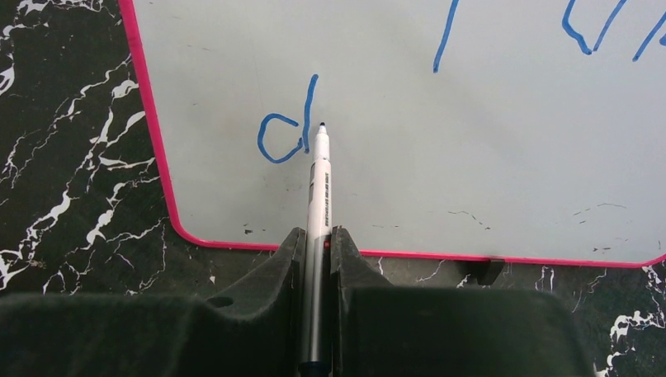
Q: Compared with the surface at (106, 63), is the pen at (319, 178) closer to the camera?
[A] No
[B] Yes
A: B
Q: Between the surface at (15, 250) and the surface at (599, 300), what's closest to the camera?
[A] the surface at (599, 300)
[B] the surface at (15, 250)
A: B
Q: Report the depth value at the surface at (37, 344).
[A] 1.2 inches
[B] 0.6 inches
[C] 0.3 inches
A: A
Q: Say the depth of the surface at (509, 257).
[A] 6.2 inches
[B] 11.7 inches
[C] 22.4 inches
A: B
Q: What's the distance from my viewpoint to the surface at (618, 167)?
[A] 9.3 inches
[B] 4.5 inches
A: A
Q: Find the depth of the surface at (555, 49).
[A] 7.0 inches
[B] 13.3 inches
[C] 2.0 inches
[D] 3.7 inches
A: A
